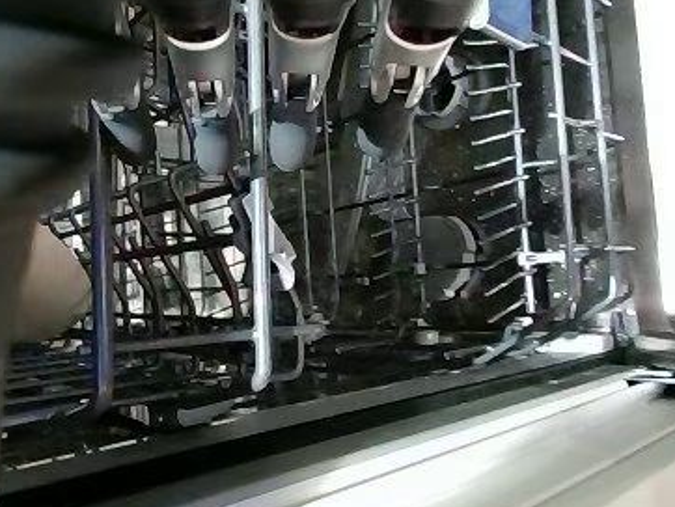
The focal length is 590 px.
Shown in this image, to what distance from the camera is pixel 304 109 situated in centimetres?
19.1

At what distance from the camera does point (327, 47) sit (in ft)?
0.564

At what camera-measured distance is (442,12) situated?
13.7 cm

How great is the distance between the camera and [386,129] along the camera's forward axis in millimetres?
182

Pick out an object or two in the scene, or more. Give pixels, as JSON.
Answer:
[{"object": "dishwasher rack", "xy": [396, 260]}]

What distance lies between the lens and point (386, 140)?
18.5cm

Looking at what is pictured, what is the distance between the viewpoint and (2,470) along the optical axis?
0.179 meters

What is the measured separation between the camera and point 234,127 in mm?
190

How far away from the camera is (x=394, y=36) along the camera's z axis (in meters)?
0.153

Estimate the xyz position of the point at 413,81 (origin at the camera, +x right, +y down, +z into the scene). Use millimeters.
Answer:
(19, -45, 169)

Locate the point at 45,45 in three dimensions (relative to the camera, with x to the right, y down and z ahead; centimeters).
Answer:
(-2.6, -1.8, 5.0)
